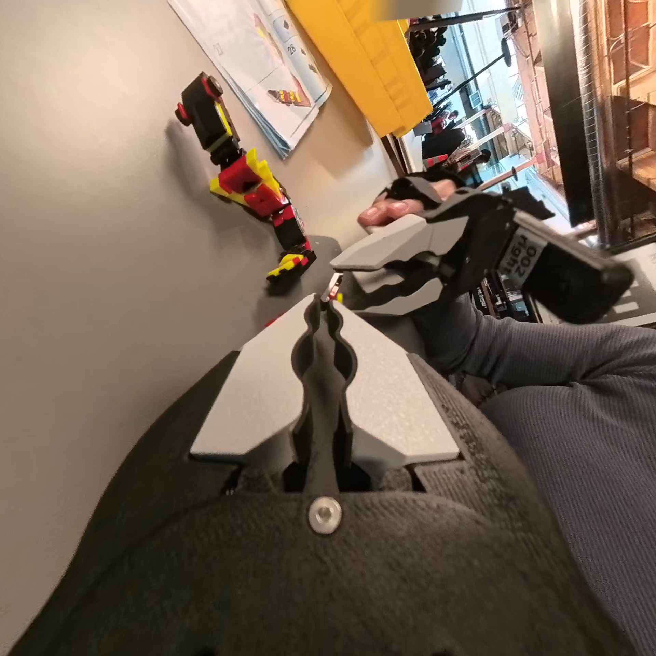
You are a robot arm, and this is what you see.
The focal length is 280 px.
Which sits in front relative to the camera, pixel column 203, row 117 or pixel column 6, row 474?
a. pixel column 203, row 117
b. pixel column 6, row 474
b
Quick one: depth of pixel column 54, row 215?
a. 1.3 centimetres
b. 2.5 centimetres
c. 9.0 centimetres
d. 4.7 centimetres
c
Pixel column 243, row 335 — depth?
a. 9.4 centimetres
b. 6.5 centimetres
c. 13.8 centimetres
c
Which of pixel column 572, row 26 or pixel column 466, row 464 is the shorter distance from the camera?
a. pixel column 466, row 464
b. pixel column 572, row 26
a
